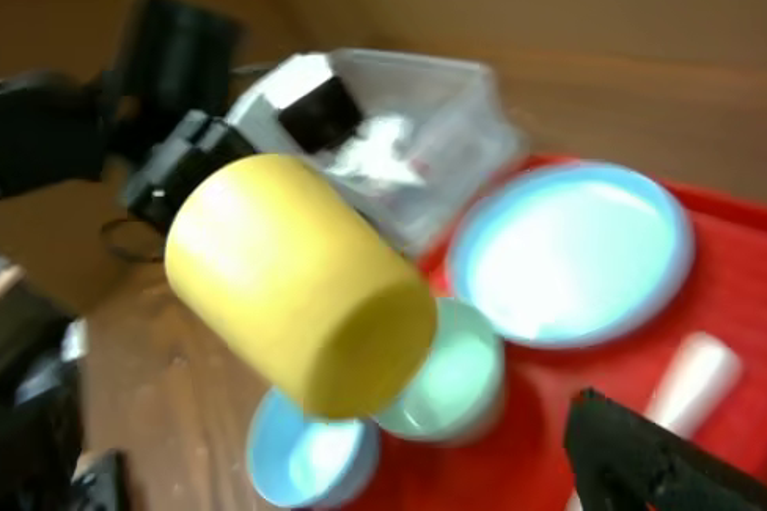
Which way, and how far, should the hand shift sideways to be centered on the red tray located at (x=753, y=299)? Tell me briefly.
My estimate is 28.1 cm right.
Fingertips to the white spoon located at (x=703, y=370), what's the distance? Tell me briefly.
It's 32.9 cm.
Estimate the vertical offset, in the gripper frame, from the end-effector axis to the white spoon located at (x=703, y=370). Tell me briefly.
It's 14.2 cm down.
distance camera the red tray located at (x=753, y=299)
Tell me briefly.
Depth: 33.1 cm.
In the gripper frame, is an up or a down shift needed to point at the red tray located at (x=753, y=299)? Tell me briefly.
The gripper should go down.
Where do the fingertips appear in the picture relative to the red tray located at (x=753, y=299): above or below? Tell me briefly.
The fingertips appear below the red tray located at (x=753, y=299) in the picture.
